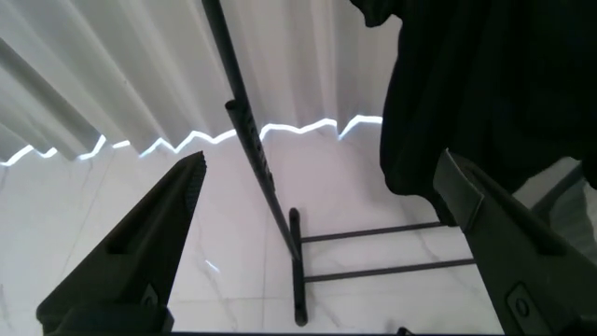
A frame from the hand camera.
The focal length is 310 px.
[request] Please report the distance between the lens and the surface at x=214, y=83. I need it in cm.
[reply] 122.6 cm
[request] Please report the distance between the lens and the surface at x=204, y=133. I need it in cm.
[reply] 146.6 cm
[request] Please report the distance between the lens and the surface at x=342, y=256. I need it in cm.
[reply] 106.7 cm
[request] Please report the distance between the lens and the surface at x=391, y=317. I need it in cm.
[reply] 94.0 cm
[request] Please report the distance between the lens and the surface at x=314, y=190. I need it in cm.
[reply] 123.5 cm
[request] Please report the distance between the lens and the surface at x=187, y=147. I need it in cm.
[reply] 143.7 cm
